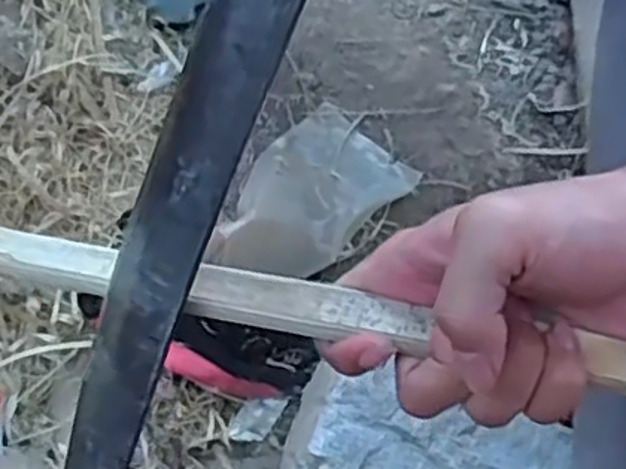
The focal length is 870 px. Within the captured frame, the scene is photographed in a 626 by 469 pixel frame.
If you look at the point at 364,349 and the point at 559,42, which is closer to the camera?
the point at 364,349

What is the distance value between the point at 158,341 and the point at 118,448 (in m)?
0.050

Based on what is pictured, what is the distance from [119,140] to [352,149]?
0.547 feet

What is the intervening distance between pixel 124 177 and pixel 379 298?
1.031 feet

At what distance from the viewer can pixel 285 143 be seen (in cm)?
63.7

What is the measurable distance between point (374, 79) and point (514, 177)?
0.414ft

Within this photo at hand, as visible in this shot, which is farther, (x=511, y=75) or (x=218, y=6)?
(x=511, y=75)

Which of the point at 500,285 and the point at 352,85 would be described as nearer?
the point at 500,285

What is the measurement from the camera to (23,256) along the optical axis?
13.49 inches

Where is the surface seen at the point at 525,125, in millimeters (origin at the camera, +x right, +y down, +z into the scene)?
(155, -79, 670)

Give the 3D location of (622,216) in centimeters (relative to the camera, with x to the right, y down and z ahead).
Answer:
(9.7, -0.5, 28.8)

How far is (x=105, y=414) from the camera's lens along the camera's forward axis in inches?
13.25

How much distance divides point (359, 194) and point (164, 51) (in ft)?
0.571

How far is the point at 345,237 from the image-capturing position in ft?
2.009

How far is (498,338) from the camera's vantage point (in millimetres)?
283

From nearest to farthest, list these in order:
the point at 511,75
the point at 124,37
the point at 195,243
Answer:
the point at 195,243, the point at 124,37, the point at 511,75

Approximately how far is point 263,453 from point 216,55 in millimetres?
342

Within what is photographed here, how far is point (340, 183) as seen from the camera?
0.624 m

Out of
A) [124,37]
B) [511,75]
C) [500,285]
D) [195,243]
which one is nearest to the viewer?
[500,285]

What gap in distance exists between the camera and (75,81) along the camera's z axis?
58.4cm

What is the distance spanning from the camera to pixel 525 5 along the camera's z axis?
704 millimetres

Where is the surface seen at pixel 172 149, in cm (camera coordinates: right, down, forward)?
(-5.0, -3.0, 31.2)

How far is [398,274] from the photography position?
0.325m
